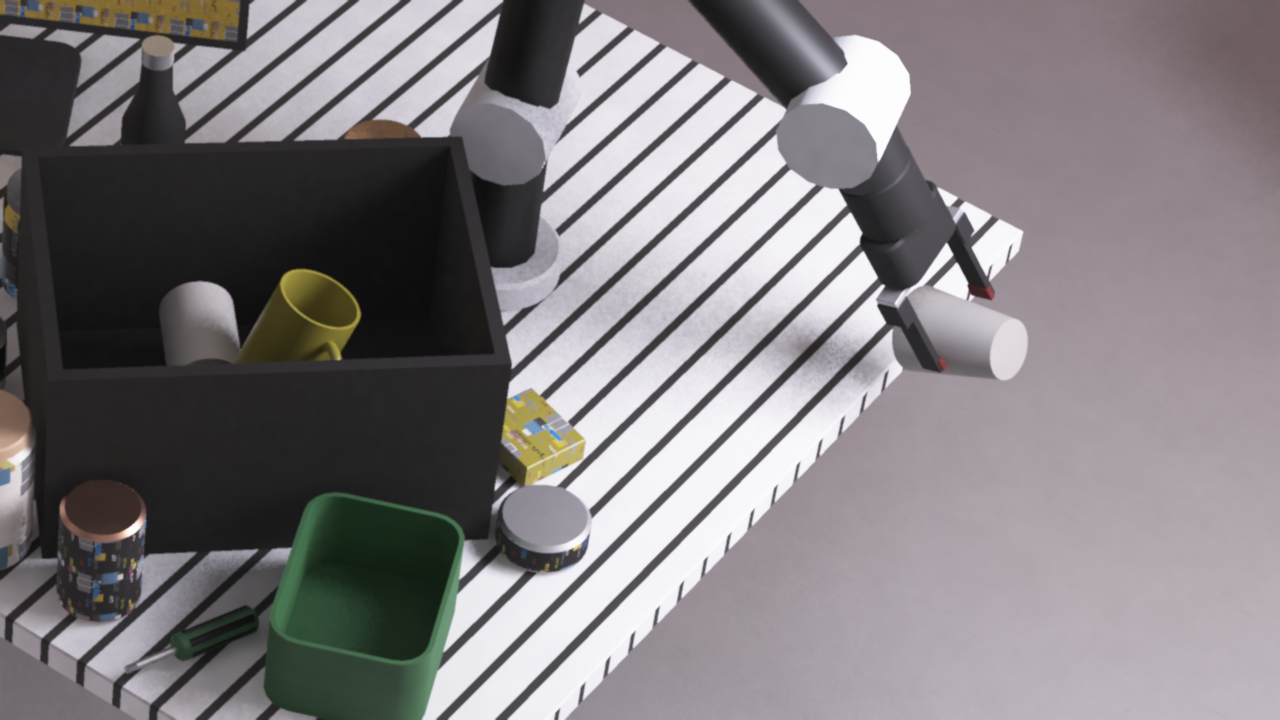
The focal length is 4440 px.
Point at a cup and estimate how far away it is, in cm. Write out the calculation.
Pixel: (963, 337)
Opposite edges: (946, 374), (974, 303)
Apparent size = sqrt((974 - 946)**2 + (374 - 303)**2) = 76 px
Physical size ~ 7.1 cm
Distance from the camera = focal length * physical size / apparent size = 4440 * 7.1 / 76 = 414.8 cm
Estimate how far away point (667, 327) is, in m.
4.234
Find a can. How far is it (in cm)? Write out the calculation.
Pixel: (543, 528)
Opposite edges: (496, 522), (589, 535)
Apparent size = sqrt((589 - 496)**2 + (535 - 522)**2) = 94 px
Physical size ~ 8.4 cm
Distance from the camera = focal length * physical size / apparent size = 4440 * 8.4 / 94 = 396.8 cm
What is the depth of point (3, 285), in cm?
415.5
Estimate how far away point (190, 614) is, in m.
3.894
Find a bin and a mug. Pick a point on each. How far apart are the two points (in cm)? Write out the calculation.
Bin: at (363, 610), depth ~ 391.8 cm
Mug: at (302, 321), depth ~ 390.8 cm
Difference in the image plane ~ 26.0 cm
Depth difference = 391.8 - 390.8 = 1.0 cm
Straight-line distance = sqrt(difference in the image plane**2 + depth difference**2) = sqrt(26.0**2 + 1.0**2) = 26.0 cm
